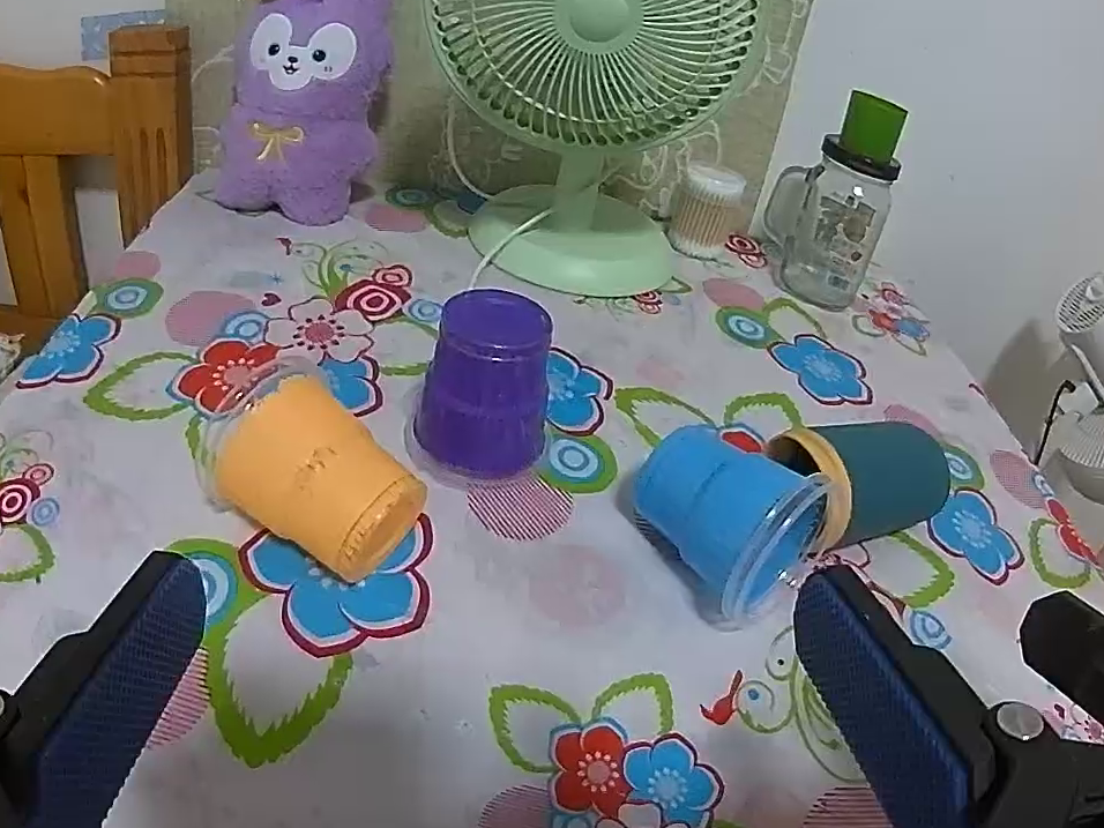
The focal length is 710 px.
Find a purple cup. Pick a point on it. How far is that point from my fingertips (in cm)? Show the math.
Where the fingertips would meet: pixel (492, 539), depth: about 13.1 cm
Purple cup: pixel (477, 426), depth: about 33.4 cm
Ahead = object depth - fingertip depth = 33.4 - 13.1 = 20.3 cm
Right of the fingertips: about -0.8 cm
Down from the fingertips: about -0.1 cm
Total distance = sqrt(ahead^2 + right^2 + down^2) = sqrt(20.3^2 + (-0.8)^2 + (-0.1)^2) = 20.3 cm
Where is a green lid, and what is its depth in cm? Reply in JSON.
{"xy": [875, 119], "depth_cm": 49.9}
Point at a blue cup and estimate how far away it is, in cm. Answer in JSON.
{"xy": [733, 515], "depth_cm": 27.9}
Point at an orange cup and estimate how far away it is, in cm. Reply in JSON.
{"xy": [291, 457], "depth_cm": 27.3}
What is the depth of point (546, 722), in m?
0.250
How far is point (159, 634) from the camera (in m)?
0.091
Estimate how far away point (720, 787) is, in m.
0.230
